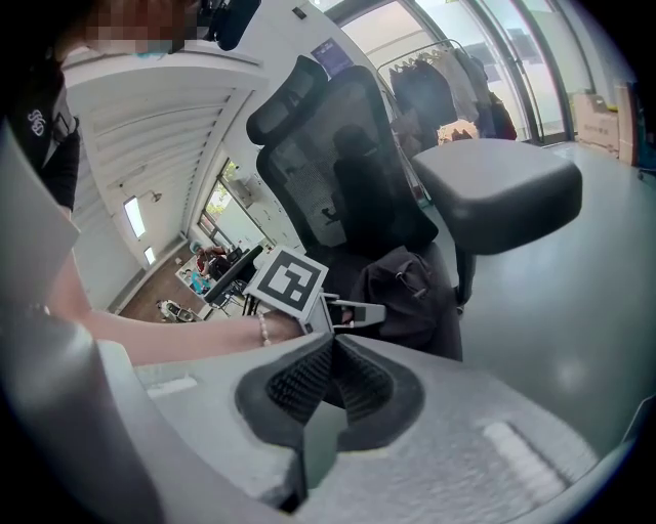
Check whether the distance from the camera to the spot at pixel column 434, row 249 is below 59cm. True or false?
true
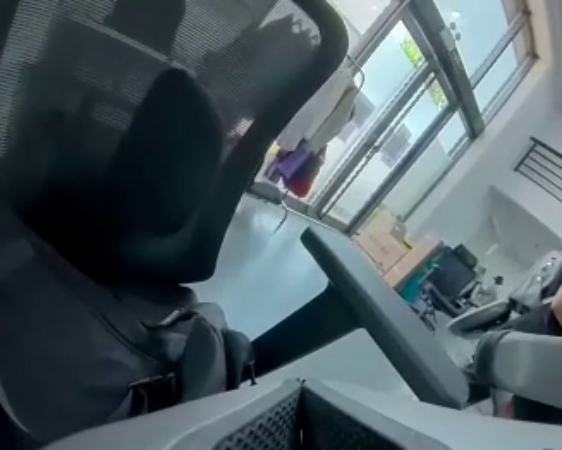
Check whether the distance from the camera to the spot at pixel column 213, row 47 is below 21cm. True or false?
false
